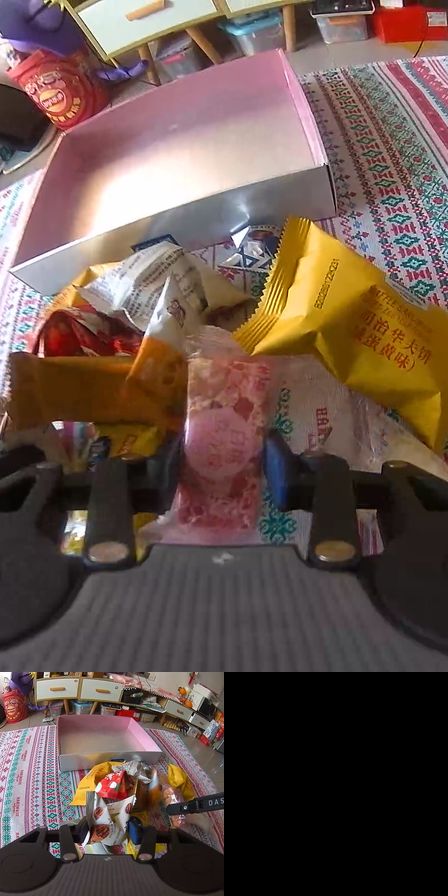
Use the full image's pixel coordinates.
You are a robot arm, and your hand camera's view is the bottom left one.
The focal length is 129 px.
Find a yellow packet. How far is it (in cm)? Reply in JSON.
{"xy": [87, 782], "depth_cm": 20.9}
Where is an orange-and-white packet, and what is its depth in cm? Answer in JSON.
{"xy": [154, 784], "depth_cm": 22.2}
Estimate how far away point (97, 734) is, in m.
0.37
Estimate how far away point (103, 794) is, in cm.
18.2
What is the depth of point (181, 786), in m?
0.23
